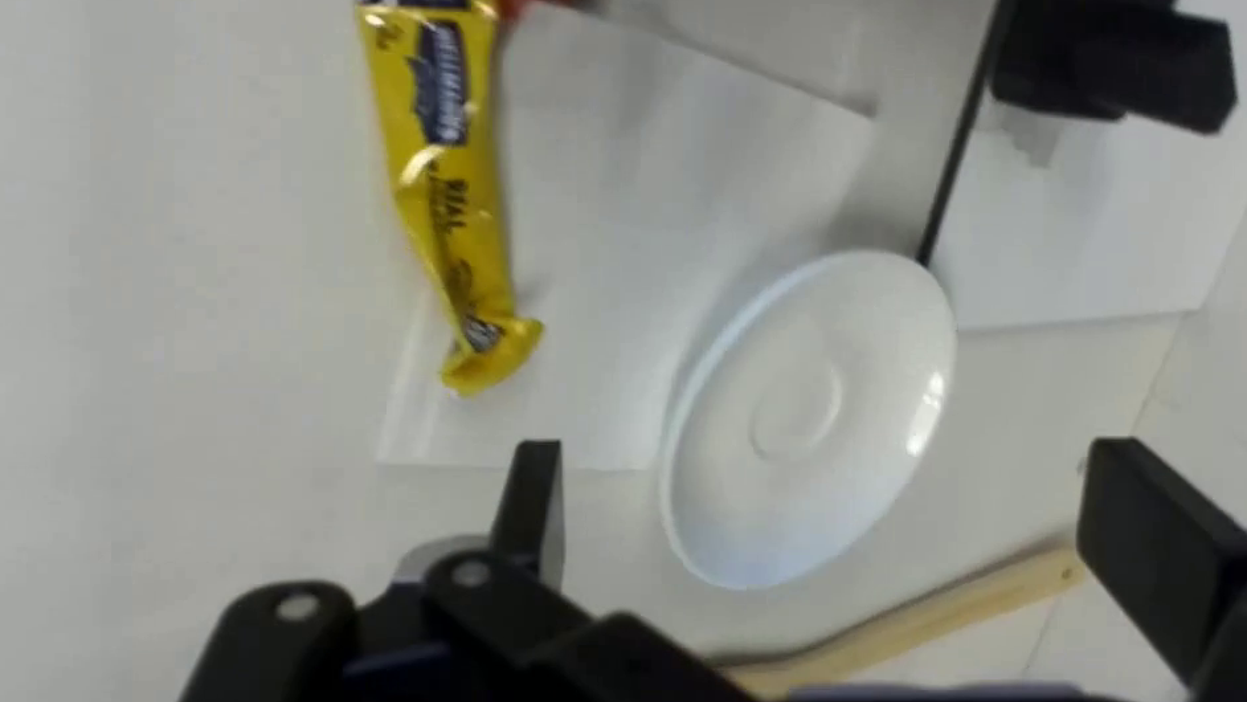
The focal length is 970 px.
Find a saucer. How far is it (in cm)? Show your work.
Pixel: (809, 419)
Edge pixels: (682, 561), (931, 275)
Size in pixels = √((931 − 682)² + (561 − 275)²) = 379 px
Actual size ≈ 12.2 cm
Depth = focal length × actual size / size in pixels = 970 × 12.2 / 379 = 31.2 cm
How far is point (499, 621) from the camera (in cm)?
10.5
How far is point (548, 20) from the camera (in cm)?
21.2
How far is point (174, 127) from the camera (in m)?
0.187
